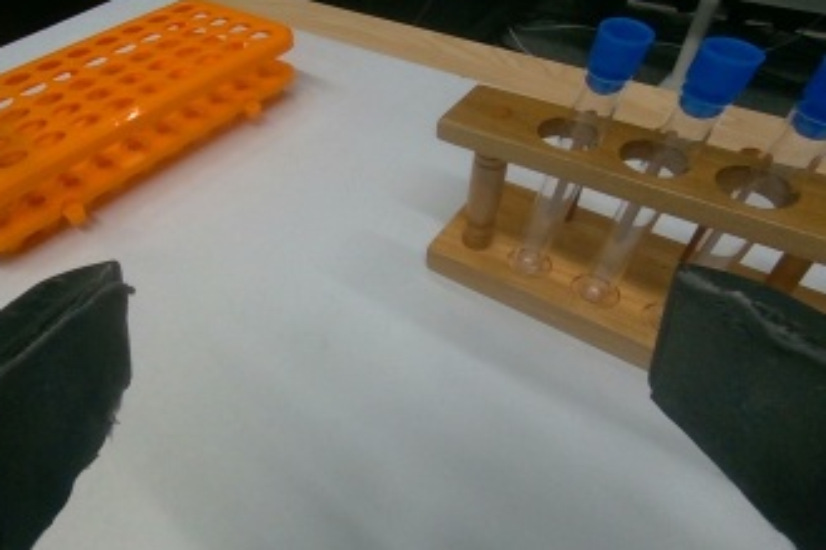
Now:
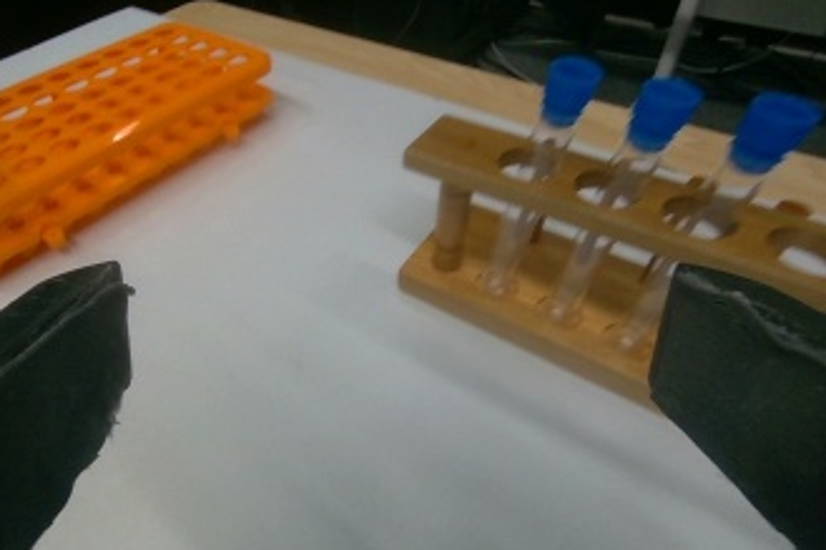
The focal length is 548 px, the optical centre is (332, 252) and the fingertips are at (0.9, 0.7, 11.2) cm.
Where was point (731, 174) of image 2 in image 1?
[795, 139]
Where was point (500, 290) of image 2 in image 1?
[534, 267]
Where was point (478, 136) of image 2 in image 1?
[515, 105]
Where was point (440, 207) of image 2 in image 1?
[473, 179]
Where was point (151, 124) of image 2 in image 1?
[171, 100]
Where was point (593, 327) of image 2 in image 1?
[632, 306]
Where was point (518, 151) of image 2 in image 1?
[558, 121]
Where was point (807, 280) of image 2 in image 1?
out of view
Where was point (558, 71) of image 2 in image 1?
[607, 31]
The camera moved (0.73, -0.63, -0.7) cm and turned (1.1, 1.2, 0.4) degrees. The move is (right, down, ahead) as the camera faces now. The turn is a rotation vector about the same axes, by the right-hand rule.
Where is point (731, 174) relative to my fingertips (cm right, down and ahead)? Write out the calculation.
In image 1: (795, 139)
Lens distortion: small
Corrected for the turn = (795, 139) rotated by (-1.1, -1.2, -0.4) degrees = (773, 149)
Disparity in x = 773 - 731 = 42 px
Pixels from centre = 773 - 332 = 441 px
Depth = (focal length * move right - pixels from centre * move ahead) / disparity = (548 * 0.73 - 441 * (-0.7)) / 42 = (400.04 - (-308.7)) / 42 = 708.74 / 42 = 16.9 cm
Right of the camera = (x - centre x) * depth / focal length = (731 - 332) * 16.9 / 548 = 12.3 cm
Down from the camera = (y - centre y) * depth / focal length = (174 - 252) * 16.9 / 548 = -2.4 cm
From the fingertips = (right, down, depth) - fingertips = (12.3, -2.4, 16.9) - (0.9, 0.7, 11.2) = (11.4, -3.1, 5.7) cm
If I closed now, would that point be between the fingertips? no
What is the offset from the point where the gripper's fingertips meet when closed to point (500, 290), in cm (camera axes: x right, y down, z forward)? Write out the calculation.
In image 1: (534, 267)
Lens distortion: small
Corrected for the turn = (534, 267) rotated by (-1.1, -1.2, -0.4) degrees = (521, 276)
Disparity in x = 521 - 500 = 21 px
Pixels from centre = 521 - 332 = 189 px
Depth = (focal length * move right - pixels from centre * move ahead) / disparity = (548 * 0.73 - 189 * (-0.7)) / 21 = (400.04 - (-132.3)) / 21 = 532.34 / 21 = 25.3 cm
Right of the camera = (x - centre x) * depth / focal length = (500 - 332) * 25.3 / 548 = 7.8 cm
Down from the camera = (y - centre y) * depth / focal length = (290 - 252) * 25.3 / 548 = 1.8 cm
From the fingertips = (right, down, depth) - fingertips = (7.8, 1.8, 25.3) - (0.9, 0.7, 11.2) = (6.9, 1.1, 14.1) cm
If I closed now, would that point be between the fingertips? no
